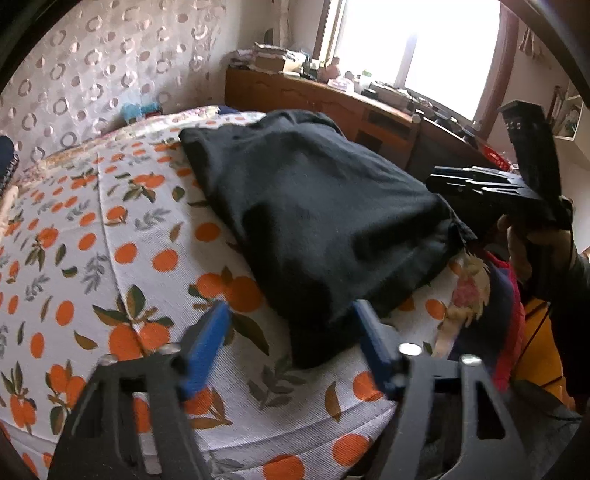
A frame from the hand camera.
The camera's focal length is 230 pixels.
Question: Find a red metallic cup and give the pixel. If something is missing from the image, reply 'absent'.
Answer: absent

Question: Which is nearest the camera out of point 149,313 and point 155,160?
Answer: point 149,313

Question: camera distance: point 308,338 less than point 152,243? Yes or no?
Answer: yes

